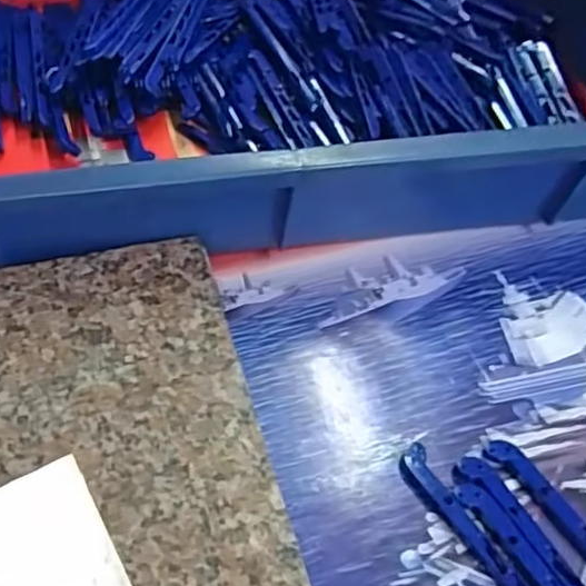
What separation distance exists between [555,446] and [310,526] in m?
0.119

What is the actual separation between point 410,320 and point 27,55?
0.302 metres

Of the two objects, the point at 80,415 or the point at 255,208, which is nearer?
the point at 80,415

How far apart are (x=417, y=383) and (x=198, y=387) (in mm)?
109

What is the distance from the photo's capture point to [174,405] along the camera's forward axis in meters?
0.279

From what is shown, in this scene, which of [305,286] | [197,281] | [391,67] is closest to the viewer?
[197,281]

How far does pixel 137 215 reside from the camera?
0.302m

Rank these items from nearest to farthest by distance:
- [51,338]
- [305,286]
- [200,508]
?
[200,508], [51,338], [305,286]

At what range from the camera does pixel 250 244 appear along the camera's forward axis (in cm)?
35.7

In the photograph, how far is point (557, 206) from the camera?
0.385m

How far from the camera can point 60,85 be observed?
40.0cm

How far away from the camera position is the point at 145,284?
31.7 centimetres

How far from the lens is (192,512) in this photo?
253 mm

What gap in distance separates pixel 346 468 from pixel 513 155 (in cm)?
16.2

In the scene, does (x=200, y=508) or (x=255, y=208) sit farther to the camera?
(x=255, y=208)

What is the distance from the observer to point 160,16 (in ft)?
1.471

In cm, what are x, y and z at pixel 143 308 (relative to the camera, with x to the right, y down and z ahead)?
(-7.1, 0.8, 30.7)

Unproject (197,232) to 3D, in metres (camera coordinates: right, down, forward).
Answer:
(-0.050, -0.030, 0.337)

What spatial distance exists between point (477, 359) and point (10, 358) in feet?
0.730

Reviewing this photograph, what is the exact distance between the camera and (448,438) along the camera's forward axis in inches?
12.46

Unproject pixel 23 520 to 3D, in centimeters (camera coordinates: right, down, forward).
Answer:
(-10.1, 8.6, 23.4)

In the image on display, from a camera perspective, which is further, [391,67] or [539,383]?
[391,67]

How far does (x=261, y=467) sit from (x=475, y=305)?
156 millimetres
